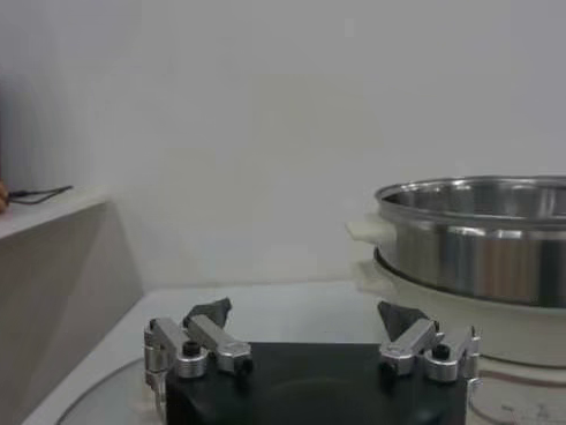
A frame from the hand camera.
What's the range from the camera to pixel <322, 51>?
Options: 68 cm | 11 cm | 37 cm | 21 cm
68 cm
What's the range from the camera to pixel <16, 254>?
Options: 80 cm | 35 cm | 24 cm | 53 cm
80 cm
What's the range from the camera to pixel <519, 82>?
Options: 67 cm | 36 cm
67 cm
What's the range from the camera to pixel <291, 317>?
Options: 116 cm | 64 cm
64 cm
What's the range from the camera to pixel <287, 29>?
Options: 112 cm | 68 cm
68 cm
What's the range from the camera to pixel <292, 333>?
Options: 33 cm | 59 cm
59 cm
At what distance from the camera does pixel <380, 322> appear?
Options: 59 cm | 32 cm
59 cm
If you stretched a string from pixel <16, 254> straight to pixel <292, 333>, how long would it be?
Options: 116 cm | 62 cm | 217 cm
62 cm
